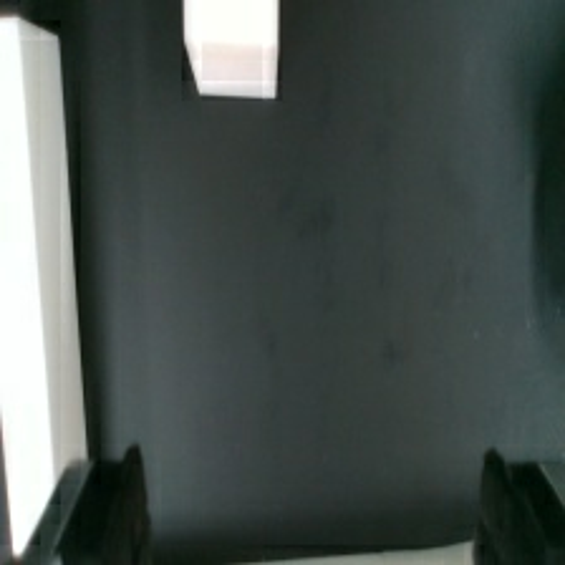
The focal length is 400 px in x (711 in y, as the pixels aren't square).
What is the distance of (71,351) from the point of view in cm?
19.3

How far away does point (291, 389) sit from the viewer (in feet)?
0.67

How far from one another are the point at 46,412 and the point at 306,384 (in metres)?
0.12

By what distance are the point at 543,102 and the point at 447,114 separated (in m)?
0.05

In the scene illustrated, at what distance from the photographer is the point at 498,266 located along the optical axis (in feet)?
0.66

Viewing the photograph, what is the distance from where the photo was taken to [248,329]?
199mm

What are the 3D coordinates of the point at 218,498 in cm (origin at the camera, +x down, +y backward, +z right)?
(6.5, -20.8, -3.6)

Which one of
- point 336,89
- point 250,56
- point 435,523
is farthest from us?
point 435,523

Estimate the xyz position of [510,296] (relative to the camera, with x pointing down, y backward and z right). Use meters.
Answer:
(0.005, -0.204, 0.114)

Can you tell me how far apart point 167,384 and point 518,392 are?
0.595ft

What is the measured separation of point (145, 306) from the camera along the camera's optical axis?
196 millimetres

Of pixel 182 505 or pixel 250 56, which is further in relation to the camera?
pixel 182 505

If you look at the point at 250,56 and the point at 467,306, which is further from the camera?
the point at 467,306

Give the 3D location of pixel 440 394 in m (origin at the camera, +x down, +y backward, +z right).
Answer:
(0.034, -0.208, 0.080)

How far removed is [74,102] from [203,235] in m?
0.07

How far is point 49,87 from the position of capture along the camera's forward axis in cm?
17.3

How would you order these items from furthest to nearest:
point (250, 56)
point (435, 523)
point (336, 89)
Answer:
point (435, 523) → point (336, 89) → point (250, 56)

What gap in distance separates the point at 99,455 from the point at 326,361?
11.8 centimetres

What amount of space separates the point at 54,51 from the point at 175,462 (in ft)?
0.40

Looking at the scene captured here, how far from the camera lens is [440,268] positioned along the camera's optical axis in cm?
20.1

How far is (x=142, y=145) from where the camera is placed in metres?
0.19

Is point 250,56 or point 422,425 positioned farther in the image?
point 422,425

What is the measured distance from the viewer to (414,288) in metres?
0.20
